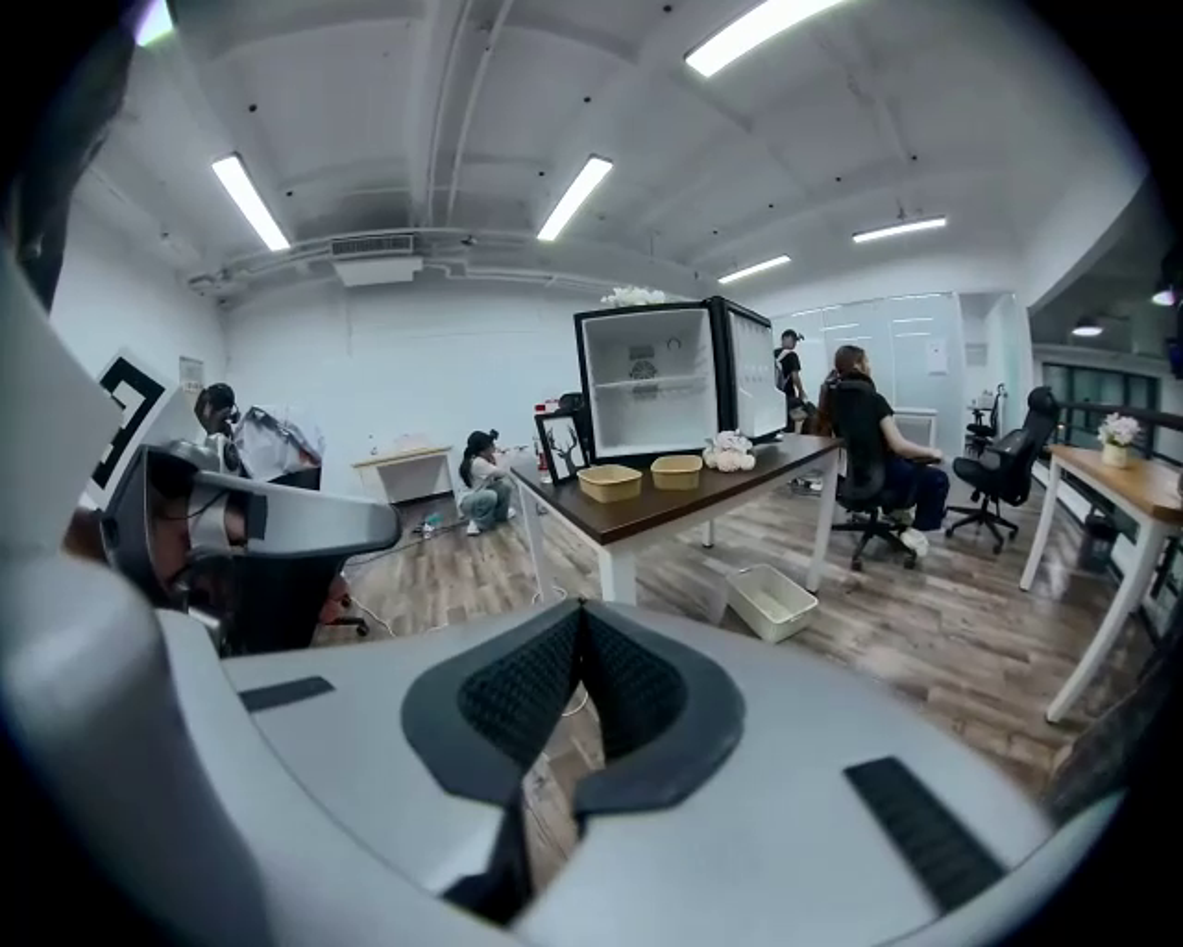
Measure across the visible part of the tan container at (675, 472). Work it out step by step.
Real span ≈ 10.9 cm
Opposite edges: (651, 472), (699, 472)
Apparent span = 699 − 651 = 48 px
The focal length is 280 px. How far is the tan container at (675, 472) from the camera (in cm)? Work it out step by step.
Depth = focal length × real span ÷ apparent span = 280 × 10.9 ÷ 48 = 63.6 cm
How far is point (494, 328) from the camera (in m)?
3.48
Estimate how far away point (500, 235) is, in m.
2.73
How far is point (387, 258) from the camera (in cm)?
229.4
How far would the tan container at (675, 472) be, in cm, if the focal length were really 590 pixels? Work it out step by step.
Depth = focal length × real span ÷ apparent span = 590 × 10.9 ÷ 48 = 134.0 cm
